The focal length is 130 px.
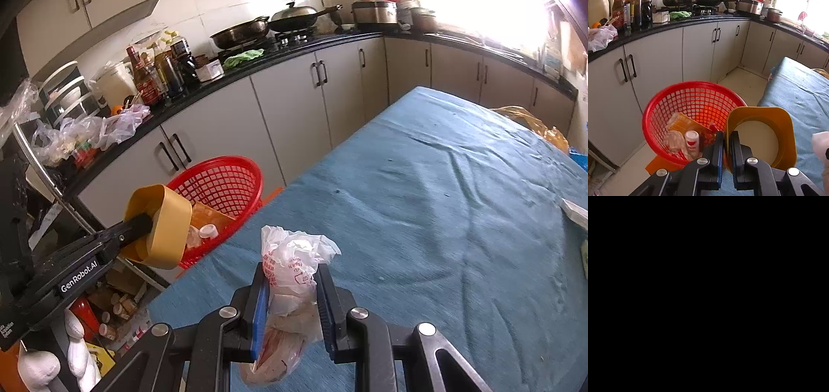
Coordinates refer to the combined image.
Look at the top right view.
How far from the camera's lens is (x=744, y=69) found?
6.149 ft

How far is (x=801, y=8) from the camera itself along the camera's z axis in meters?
1.31

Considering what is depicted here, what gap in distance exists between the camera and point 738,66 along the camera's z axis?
188.2 cm

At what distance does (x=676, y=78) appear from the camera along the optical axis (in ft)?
3.01

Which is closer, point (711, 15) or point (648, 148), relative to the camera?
point (648, 148)

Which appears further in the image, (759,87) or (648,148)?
(759,87)

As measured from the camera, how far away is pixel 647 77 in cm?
69.5

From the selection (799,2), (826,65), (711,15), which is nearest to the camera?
(711,15)

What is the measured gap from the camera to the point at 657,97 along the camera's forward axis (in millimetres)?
267

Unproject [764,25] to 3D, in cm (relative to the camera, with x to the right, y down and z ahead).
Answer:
(66.5, -92.0, 137.4)

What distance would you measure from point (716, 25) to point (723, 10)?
724mm

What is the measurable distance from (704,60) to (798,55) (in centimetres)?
114.3

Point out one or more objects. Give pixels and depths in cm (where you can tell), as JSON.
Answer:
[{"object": "yellow tub", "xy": [760, 136], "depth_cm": 11.8}, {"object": "red basket", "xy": [694, 117]}]

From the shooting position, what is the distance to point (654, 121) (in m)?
0.26

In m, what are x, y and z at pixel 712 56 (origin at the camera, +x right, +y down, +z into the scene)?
(0.026, -0.376, 1.166)

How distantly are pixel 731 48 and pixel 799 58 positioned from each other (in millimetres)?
861

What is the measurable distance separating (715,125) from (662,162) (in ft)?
0.61

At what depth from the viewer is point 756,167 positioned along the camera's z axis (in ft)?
0.21
